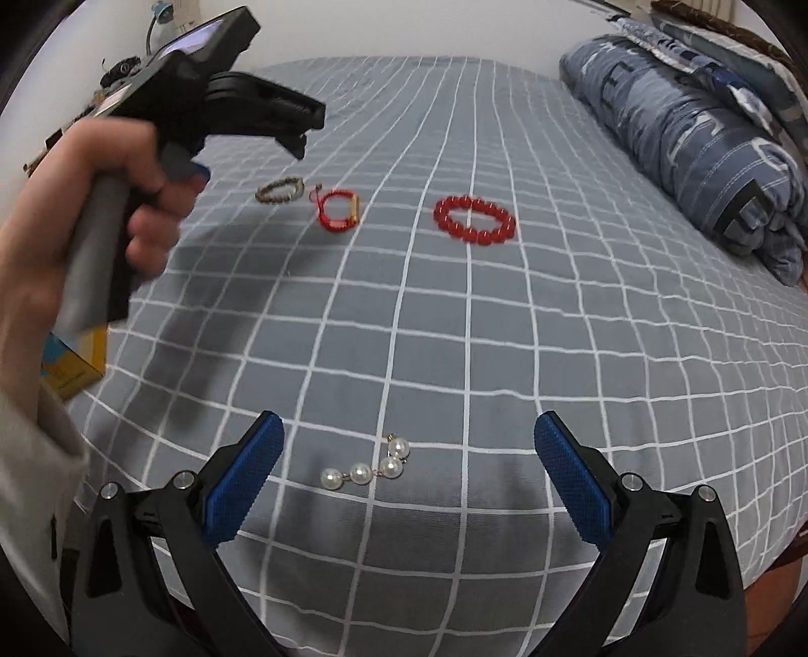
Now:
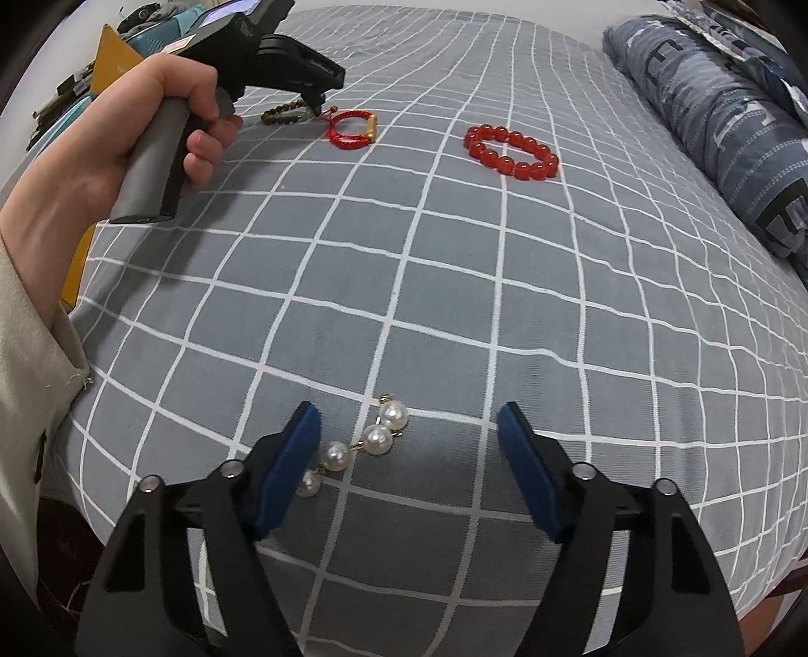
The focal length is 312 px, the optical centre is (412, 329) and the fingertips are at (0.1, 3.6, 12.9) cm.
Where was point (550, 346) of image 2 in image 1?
[510, 386]
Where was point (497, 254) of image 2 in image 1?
[465, 319]
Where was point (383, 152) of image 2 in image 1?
[367, 233]
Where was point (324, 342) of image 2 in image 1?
[343, 401]
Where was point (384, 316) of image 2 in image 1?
[384, 378]
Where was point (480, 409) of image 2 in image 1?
[460, 438]
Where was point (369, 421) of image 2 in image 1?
[383, 455]
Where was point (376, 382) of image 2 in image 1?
[383, 426]
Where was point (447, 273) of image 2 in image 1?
[427, 340]
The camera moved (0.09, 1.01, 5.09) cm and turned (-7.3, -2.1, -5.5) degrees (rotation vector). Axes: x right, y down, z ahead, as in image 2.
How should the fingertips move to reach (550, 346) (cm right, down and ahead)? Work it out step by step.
In image 1: (510, 386)
Lens distortion: too large to triangulate
Estimated depth ≈ 13.8 cm
Right of the camera ≈ 6.6 cm
Down from the camera ≈ 0.8 cm
From the fingertips = (right, down, depth) - fingertips = (6.6, 0.8, 13.8) - (0.1, 3.6, 12.9) = (6.5, -2.8, 0.9) cm
Between the fingers? no
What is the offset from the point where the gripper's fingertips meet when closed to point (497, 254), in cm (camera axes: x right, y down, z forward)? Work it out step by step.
In image 1: (465, 319)
Lens distortion: too large to triangulate
Estimated depth ≈ 16.0 cm
Right of the camera ≈ 4.6 cm
Down from the camera ≈ -4.0 cm
From the fingertips = (right, down, depth) - fingertips = (4.6, -4.0, 16.0) - (0.1, 3.6, 12.9) = (4.5, -7.6, 3.1) cm
Between the fingers? no
